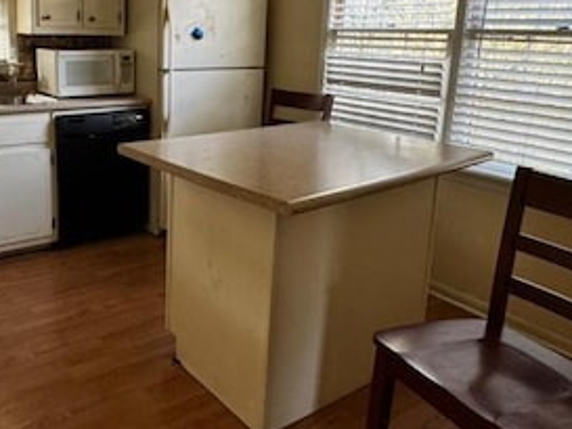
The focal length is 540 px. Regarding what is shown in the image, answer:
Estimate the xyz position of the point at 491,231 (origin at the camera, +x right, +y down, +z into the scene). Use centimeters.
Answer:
(97, 5, 296)

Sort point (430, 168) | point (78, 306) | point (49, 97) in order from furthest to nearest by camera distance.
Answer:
1. point (49, 97)
2. point (78, 306)
3. point (430, 168)

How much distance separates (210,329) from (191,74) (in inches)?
73.3

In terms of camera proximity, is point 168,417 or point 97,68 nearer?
point 168,417

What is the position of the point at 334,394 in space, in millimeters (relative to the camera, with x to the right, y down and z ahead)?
(149, 651, 2227)

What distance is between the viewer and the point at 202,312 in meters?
2.12

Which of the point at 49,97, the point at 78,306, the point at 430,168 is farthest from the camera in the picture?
the point at 49,97

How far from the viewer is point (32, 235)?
3.10 meters

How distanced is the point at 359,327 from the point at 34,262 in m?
1.93

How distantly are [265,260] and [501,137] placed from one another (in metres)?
1.61

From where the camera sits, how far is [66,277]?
9.61 feet

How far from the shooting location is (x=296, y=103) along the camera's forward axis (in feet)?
10.3

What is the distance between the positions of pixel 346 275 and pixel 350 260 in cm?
5

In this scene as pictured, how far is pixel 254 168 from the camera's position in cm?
180

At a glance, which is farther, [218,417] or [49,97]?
[49,97]

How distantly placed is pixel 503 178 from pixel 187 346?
5.58 ft

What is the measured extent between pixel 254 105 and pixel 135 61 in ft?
2.99

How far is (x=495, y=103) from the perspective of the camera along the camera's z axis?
284 cm

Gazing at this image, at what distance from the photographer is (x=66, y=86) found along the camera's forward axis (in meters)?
3.15

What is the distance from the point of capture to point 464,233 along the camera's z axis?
3054 mm

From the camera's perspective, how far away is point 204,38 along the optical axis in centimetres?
336

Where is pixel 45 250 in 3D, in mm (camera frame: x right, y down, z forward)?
(-1499, 220, 3221)

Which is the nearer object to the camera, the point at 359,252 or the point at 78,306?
the point at 359,252
